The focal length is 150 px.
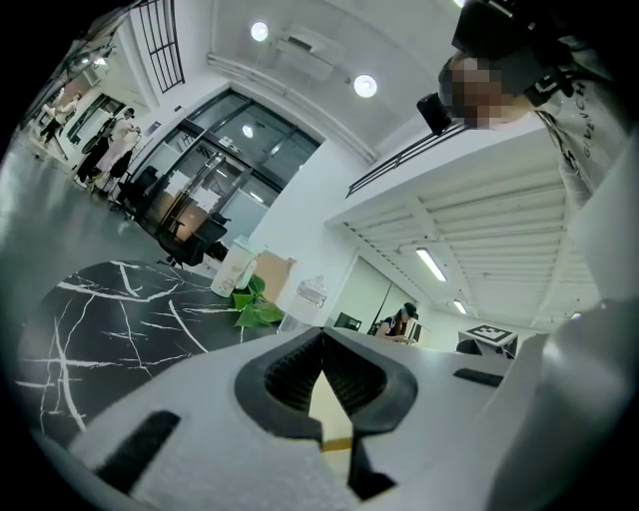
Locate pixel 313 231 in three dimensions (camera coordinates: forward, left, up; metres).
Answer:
(3.288, 0.173, 0.513)

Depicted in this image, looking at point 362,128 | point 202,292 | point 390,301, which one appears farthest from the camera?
point 390,301

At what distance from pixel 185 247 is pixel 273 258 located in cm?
154.5

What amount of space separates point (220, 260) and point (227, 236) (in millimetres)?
739

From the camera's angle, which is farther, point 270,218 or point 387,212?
point 270,218

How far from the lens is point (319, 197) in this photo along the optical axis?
3.37 metres

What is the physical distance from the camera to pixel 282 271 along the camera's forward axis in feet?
9.59

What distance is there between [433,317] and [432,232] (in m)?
4.59

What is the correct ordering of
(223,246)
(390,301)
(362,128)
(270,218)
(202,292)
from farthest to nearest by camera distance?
(390,301)
(362,128)
(270,218)
(223,246)
(202,292)

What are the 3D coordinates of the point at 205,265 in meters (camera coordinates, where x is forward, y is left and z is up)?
(2.213, 1.977, -0.201)

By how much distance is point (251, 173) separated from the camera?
3.07 m

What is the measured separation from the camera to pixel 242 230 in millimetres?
2999

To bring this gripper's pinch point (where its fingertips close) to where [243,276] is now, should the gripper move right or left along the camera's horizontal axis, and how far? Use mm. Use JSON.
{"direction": "left", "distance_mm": 245}

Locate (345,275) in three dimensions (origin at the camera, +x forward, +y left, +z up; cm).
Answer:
(360.1, -60.7, -52.6)

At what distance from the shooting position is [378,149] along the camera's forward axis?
355.8 centimetres

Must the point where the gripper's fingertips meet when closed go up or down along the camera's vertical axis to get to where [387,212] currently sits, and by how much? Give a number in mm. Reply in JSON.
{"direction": "up", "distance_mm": 799}

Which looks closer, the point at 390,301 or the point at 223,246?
the point at 223,246

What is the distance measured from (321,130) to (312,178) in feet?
5.27

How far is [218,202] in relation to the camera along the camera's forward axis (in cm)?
279.3

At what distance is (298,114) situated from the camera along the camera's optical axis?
10.356ft

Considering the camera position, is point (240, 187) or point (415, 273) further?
point (415, 273)

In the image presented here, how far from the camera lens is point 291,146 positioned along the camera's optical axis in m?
3.49

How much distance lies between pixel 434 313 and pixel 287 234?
19.413 ft

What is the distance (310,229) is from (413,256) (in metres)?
2.50

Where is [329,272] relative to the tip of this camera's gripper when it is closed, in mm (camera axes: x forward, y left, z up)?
(3324, -201, -376)

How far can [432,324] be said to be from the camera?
178.85 inches

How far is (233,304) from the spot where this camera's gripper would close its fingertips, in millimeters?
383
